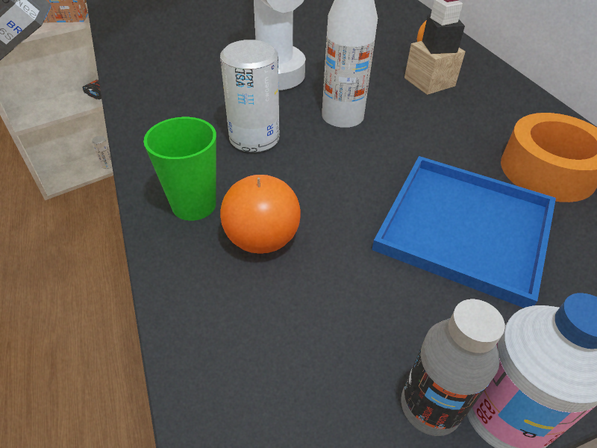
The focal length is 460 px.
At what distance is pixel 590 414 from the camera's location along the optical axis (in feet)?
1.202

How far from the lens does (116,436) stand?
1199 millimetres

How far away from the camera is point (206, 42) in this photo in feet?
2.633

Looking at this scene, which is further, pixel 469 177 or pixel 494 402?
pixel 469 177

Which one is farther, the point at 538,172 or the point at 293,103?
the point at 293,103

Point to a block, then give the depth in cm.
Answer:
(446, 12), 62.5 cm

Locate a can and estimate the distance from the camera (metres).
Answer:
(251, 94), 0.525 metres

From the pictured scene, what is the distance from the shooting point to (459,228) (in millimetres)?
501

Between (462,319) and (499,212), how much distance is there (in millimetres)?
282

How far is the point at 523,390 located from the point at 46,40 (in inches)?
72.28

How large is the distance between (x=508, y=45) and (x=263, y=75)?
0.672m

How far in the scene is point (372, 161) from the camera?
1.912 feet

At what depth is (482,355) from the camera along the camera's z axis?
280mm

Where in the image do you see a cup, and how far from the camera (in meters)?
[186,172], 0.447 meters

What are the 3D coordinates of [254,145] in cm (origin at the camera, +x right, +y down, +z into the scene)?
(-5.5, -9.9, 57.7)

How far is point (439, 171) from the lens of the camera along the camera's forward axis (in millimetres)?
561

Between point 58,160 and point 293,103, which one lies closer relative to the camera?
point 293,103

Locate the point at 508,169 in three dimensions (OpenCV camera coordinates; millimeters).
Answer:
(257, -66, 562)

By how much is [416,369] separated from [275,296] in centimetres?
15.8

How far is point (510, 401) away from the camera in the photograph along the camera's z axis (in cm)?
30.6
